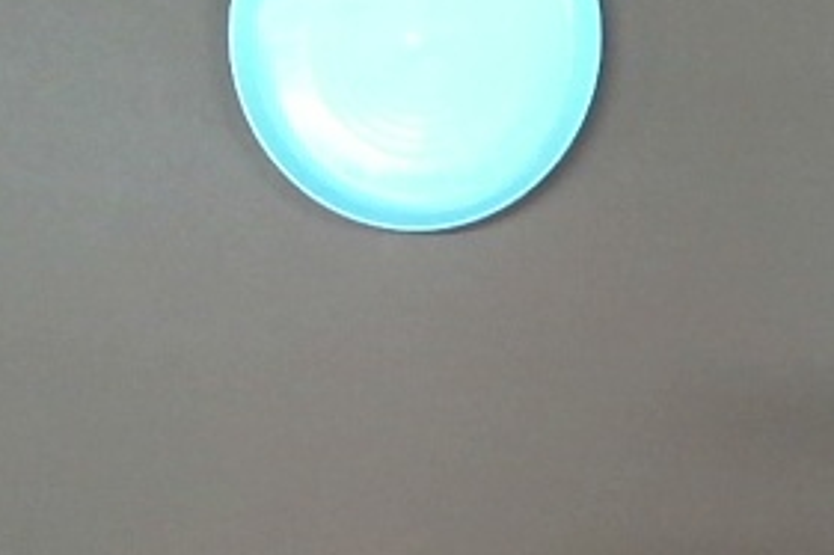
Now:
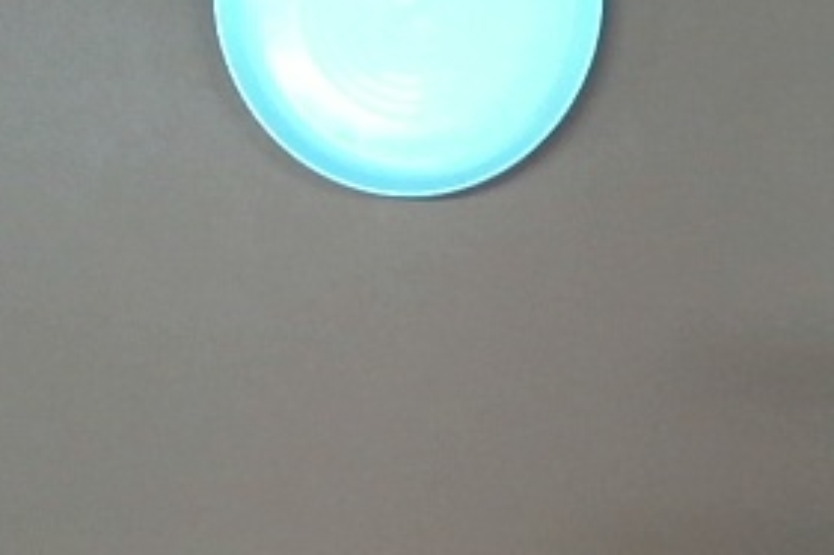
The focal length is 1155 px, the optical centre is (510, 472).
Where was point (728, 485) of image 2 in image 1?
[723, 510]
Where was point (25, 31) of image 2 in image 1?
[47, 72]
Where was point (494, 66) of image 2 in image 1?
[497, 107]
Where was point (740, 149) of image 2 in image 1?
[733, 187]
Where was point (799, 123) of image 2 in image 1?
[790, 162]
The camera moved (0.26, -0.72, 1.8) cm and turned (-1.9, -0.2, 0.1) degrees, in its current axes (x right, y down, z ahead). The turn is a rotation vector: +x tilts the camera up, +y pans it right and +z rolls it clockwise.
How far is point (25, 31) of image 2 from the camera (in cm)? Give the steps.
In image 1: (47, 72)
Lens distortion: small
Without the rotation = (47, 72) rotated by (1.9, 0.2, -0.1) degrees = (45, 30)
Parallax in x = 45 − 25 = 20 px
Pixels from centre = 45 − 510 = -465 px
Depth = (focal length × move right − pixels from centre × move ahead) / parallax = (1155 × 0.26 − (-465) × 1.8) / 20 = (300.3 − (-837)) / 20 = 1137.3 / 20 = 56.9 cm
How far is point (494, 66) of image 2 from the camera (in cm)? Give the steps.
In image 1: (497, 107)
Lens distortion: small
Without the rotation = (497, 107) rotated by (1.9, 0.2, -0.1) degrees = (500, 64)
Parallax in x = 500 − 494 = 6 px, too small to triangulate
Depth ≈ 55.9 cm
